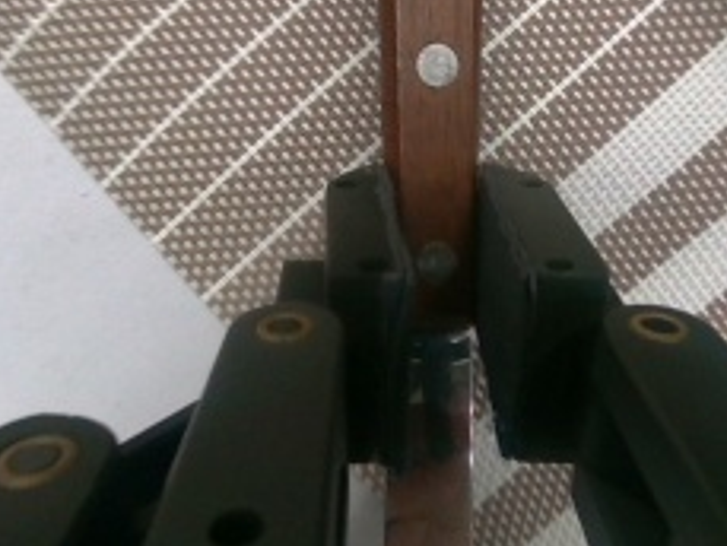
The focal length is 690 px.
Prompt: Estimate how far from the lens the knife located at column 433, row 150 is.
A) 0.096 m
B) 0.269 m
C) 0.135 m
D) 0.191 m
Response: A

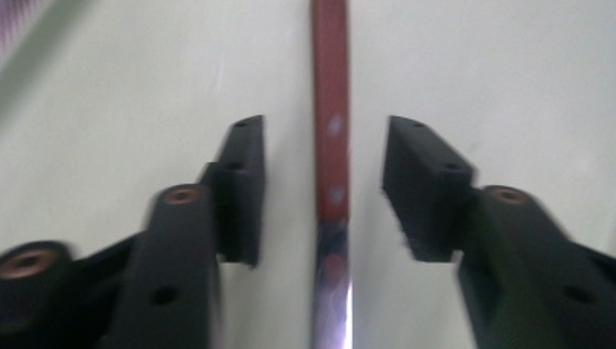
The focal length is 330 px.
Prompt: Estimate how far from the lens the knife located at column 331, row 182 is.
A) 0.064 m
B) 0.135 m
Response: B

